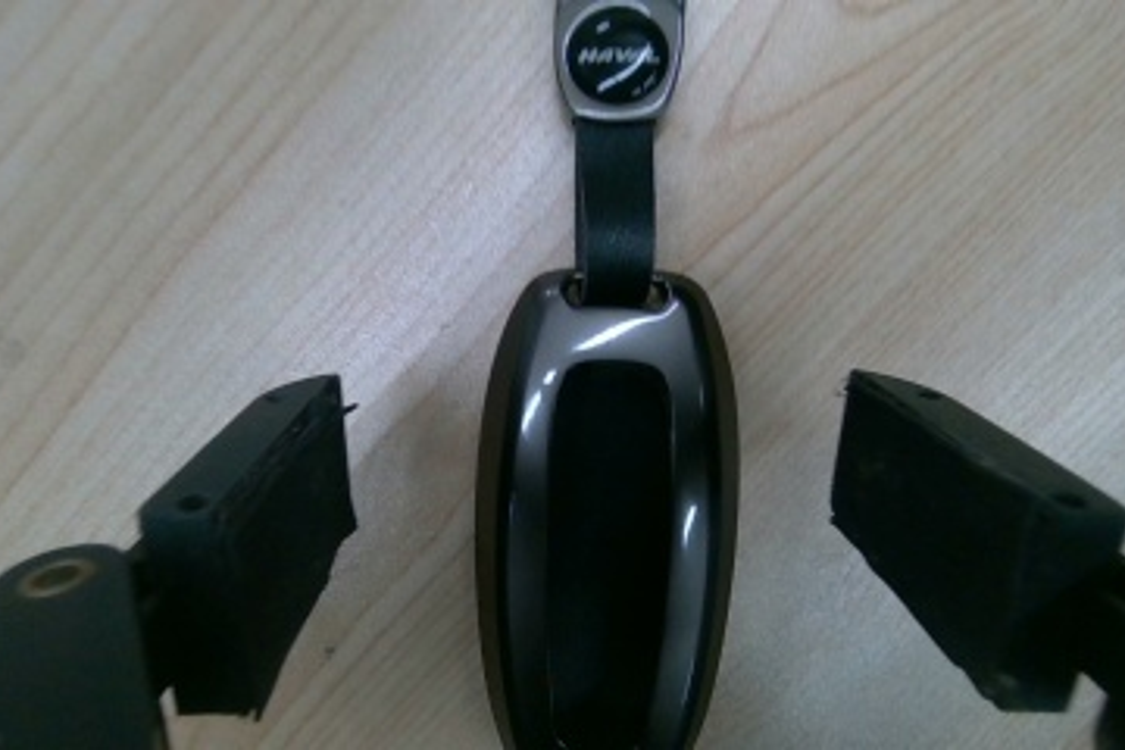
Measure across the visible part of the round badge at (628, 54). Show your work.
True span: about 1.6 cm
Opposite edges: (567, 54), (667, 54)
Span in the image = 667 - 567 = 100 px
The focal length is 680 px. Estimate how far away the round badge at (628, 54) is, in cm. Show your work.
Depth = focal length * true span / span in the image = 680 * 1.6 / 100 = 10.9 cm
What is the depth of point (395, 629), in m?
0.127
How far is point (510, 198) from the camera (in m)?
0.119
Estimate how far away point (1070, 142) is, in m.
0.113
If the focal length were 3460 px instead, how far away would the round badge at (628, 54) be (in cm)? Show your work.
Depth = focal length * true span / span in the image = 3460 * 1.6 / 100 = 55.4 cm
